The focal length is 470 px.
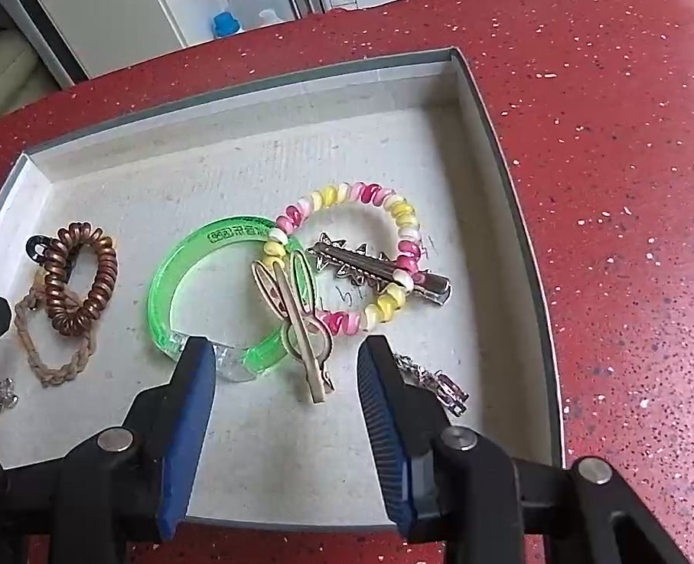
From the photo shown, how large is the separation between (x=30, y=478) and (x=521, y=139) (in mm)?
242

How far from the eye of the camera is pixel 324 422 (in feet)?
0.56

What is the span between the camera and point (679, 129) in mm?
205

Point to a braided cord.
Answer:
(44, 360)

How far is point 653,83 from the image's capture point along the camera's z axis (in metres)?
0.23

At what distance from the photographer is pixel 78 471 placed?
66mm

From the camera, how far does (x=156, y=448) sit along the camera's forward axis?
78mm

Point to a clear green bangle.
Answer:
(163, 284)

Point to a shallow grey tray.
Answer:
(519, 246)

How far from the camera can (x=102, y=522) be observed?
0.187ft

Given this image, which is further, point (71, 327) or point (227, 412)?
point (71, 327)

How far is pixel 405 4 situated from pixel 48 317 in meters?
0.33

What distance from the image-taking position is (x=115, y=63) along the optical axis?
861 mm

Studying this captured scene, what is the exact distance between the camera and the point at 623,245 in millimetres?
184

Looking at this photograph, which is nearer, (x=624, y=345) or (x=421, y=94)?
(x=624, y=345)

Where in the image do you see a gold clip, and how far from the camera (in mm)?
(297, 322), 170 mm

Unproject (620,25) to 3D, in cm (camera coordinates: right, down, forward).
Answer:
(20.2, -17.1, 25.6)

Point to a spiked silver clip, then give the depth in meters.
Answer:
(373,265), 0.190 meters

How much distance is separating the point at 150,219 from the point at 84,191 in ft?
0.24

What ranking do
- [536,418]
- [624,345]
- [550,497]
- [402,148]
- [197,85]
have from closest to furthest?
[550,497]
[536,418]
[624,345]
[402,148]
[197,85]

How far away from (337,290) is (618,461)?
13.4cm

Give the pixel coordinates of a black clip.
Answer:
(38,248)

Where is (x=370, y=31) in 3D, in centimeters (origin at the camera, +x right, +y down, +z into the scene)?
(2.1, -17.7, 30.3)
